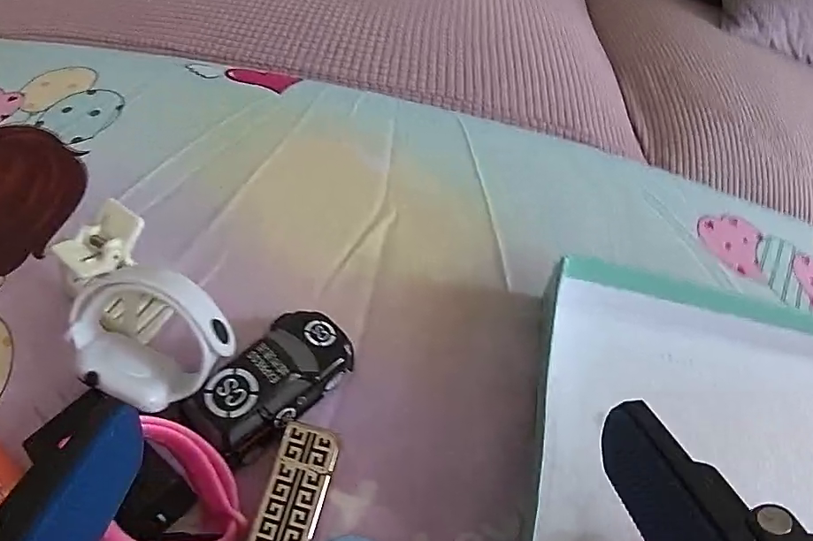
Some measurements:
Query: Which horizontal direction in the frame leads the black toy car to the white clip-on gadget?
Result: left
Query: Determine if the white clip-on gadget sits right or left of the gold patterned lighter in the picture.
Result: left
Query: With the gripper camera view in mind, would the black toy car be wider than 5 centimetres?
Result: no
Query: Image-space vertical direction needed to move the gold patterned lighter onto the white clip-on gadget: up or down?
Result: up
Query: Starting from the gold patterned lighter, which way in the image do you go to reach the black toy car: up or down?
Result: up
